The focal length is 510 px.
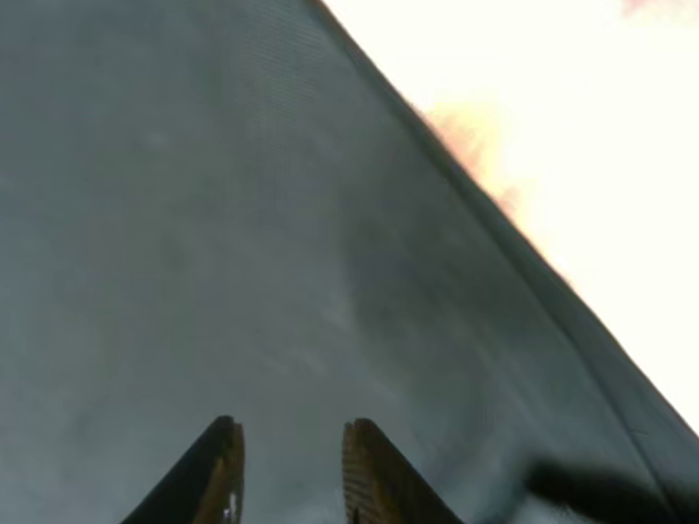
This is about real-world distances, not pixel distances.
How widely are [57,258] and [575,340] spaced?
15.8 centimetres

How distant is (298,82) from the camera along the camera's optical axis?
11.3 cm

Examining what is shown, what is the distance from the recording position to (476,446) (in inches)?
6.07

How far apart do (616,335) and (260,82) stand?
100mm

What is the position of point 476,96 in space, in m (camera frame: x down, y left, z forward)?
(-0.033, -0.025, 0.106)

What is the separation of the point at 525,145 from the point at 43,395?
0.706 feet

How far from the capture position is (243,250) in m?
0.141

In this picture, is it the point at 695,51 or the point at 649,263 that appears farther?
the point at 649,263

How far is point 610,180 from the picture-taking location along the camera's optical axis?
10.7cm

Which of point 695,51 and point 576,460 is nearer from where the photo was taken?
point 695,51

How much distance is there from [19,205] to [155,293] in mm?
54

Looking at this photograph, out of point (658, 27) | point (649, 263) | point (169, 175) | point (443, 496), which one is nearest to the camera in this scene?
point (658, 27)

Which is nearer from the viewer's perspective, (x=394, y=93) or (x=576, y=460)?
(x=394, y=93)

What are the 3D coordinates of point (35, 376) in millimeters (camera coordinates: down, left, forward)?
(49, 134, 204)

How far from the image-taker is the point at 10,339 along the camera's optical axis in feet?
0.642

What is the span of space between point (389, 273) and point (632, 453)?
7.9cm

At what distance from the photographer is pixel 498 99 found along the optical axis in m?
0.105

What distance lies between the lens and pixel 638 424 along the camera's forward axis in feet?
0.444

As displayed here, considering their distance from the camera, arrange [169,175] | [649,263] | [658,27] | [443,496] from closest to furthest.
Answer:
[658,27] < [649,263] < [169,175] < [443,496]

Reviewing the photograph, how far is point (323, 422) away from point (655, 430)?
0.297 ft

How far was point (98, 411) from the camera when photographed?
0.668ft

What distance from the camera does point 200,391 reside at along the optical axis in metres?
0.177

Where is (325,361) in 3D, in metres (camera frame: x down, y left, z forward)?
(0.030, 0.008, 0.154)
